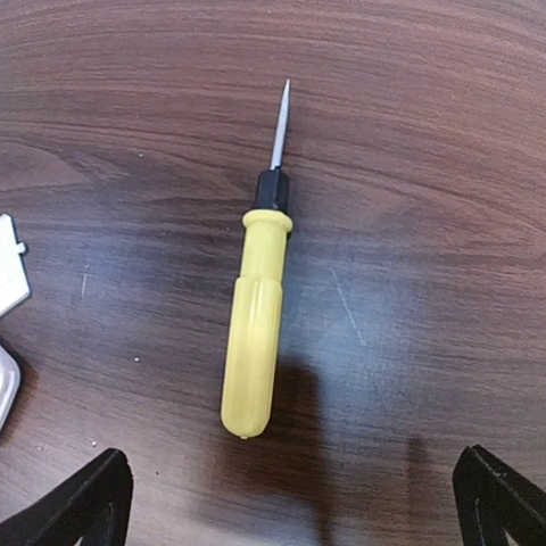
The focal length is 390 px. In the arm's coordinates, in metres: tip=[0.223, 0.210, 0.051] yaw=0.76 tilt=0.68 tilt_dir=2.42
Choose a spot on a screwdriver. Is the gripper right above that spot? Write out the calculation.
Screwdriver: at (257, 289)
Where the gripper would land: (302, 447)
Gap right in the picture ≈ -0.013 m
Gap up in the picture ≈ 0.057 m
Picture right, in the arm's axes = (cos(yaw), sin(yaw)) = (cos(0.76), sin(0.76)) = (0.725, 0.689)
Picture up, in the arm's axes = (-sin(yaw), cos(yaw)) = (-0.689, 0.725)
Move = gap right × picture right + gap up × picture up = -0.013 × (0.725, 0.689) + 0.057 × (-0.689, 0.725) = (-0.049, 0.032) m
Target = tip + move = (0.223, 0.210) + (-0.049, 0.032) = (0.174, 0.242) m
Length of the move = √((-0.049)² + 0.032²) = 0.059 m
Lined up (within 0.02 m)? 0.059 ≥ 0.02, so no
